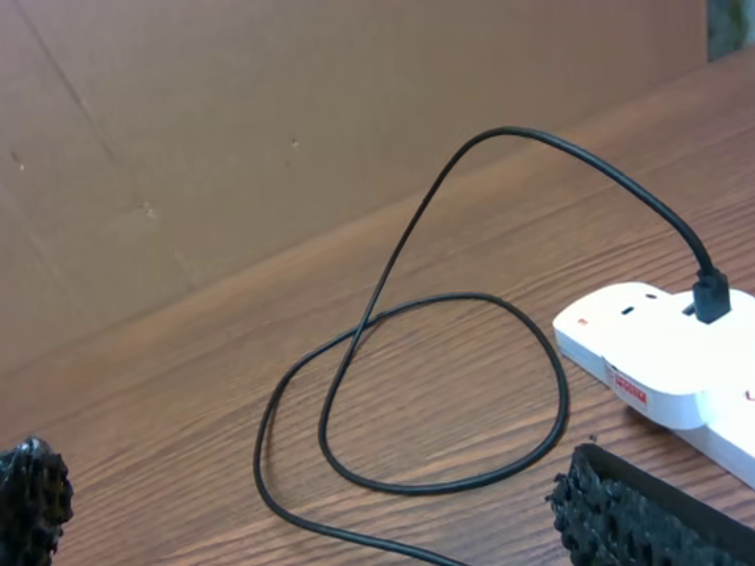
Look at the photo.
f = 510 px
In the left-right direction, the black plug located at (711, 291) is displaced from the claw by 17.3 centimeters to the right.
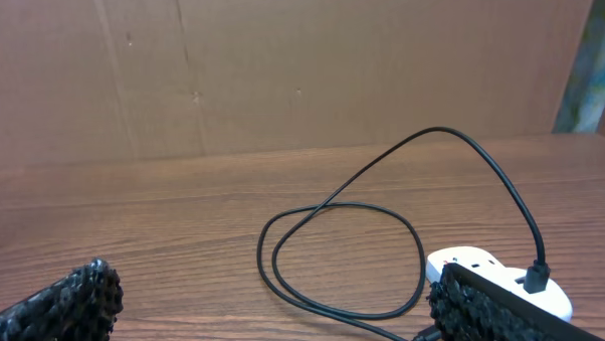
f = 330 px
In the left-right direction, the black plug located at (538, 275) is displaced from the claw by 18.3 centimeters to the right.
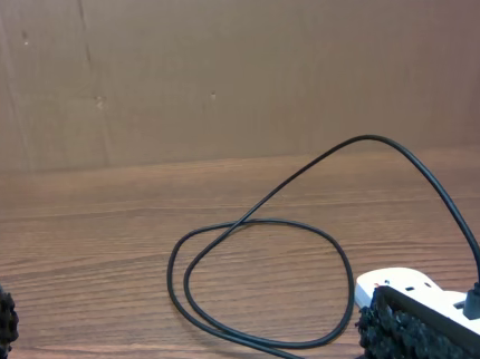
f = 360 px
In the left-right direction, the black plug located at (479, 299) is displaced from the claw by 18.3 centimeters to the right.
